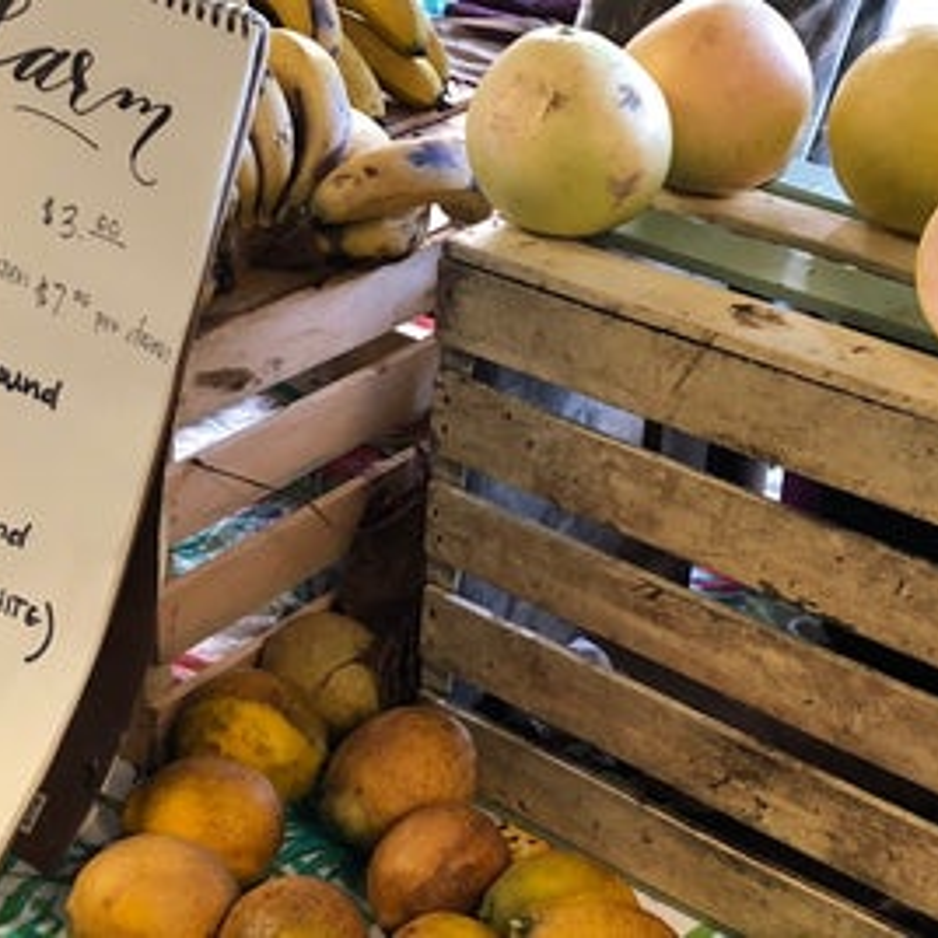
To grasp the banana seen at (306, 113), what opening width is needed? Use metres. Just about 0.03 metres.
